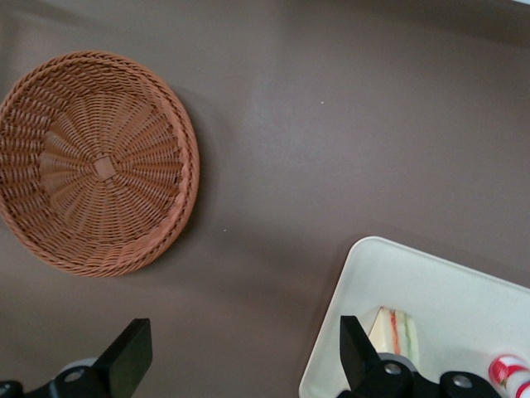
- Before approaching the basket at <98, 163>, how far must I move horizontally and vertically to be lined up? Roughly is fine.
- Left by 231 mm / up by 59 mm
